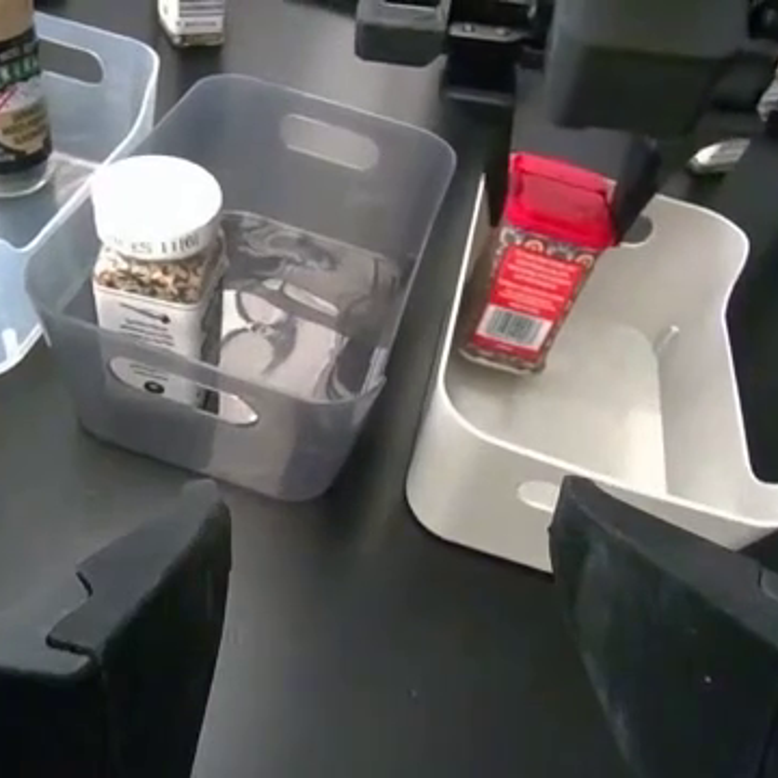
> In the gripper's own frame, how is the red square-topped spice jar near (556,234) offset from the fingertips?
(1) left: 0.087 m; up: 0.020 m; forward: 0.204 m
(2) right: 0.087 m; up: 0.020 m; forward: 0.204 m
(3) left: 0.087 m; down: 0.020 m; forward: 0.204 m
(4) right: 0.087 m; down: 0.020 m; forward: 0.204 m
(2) right: 0.087 m; up: 0.020 m; forward: 0.204 m
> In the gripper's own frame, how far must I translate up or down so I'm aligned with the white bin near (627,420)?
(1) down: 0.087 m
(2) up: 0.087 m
(1) down: 0.087 m
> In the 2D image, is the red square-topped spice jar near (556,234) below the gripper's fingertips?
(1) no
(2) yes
(1) no
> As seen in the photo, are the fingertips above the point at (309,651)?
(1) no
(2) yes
(2) yes
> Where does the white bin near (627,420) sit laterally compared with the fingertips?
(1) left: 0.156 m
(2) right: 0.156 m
(2) right: 0.156 m
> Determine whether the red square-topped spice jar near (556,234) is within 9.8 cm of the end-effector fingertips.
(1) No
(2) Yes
(1) No
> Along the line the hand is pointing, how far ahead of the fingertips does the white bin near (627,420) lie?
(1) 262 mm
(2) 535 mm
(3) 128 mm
(1) 262 mm
